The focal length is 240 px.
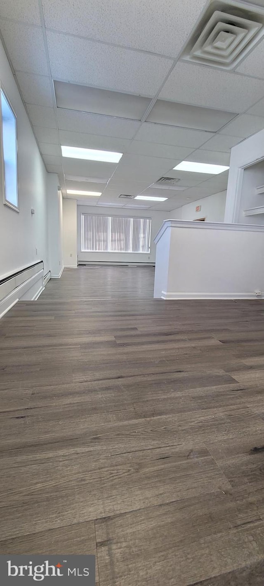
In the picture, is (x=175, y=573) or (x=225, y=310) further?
(x=225, y=310)

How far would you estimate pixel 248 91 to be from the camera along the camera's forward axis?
271cm

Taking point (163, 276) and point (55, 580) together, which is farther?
point (163, 276)

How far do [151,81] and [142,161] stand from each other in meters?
2.43

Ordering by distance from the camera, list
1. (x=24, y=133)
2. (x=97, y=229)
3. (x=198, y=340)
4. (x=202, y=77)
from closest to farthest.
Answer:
(x=198, y=340) < (x=202, y=77) < (x=24, y=133) < (x=97, y=229)

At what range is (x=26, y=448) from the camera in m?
0.89

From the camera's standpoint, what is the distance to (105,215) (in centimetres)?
1099

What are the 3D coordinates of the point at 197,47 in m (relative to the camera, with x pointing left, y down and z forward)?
(-0.59, -2.19, 2.16)

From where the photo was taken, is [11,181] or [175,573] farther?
[11,181]

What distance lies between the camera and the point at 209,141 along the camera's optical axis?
3959 mm

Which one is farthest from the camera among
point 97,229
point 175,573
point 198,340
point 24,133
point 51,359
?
point 97,229

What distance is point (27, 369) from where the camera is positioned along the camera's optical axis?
143cm

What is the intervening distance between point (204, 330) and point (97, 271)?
6663 mm

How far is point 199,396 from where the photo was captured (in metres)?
1.24

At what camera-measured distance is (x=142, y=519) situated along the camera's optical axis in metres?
0.67

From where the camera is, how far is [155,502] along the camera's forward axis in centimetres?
71

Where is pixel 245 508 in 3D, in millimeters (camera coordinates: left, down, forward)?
(-334, 633, 711)

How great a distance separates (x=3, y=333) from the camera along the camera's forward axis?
1.97 meters

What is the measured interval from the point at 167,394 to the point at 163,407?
0.34 feet

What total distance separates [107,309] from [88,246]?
28.6 feet

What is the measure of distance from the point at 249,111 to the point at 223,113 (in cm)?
32

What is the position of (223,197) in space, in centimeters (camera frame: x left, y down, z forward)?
(-266, -279, 706)

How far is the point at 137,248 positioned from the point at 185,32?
32.0 feet
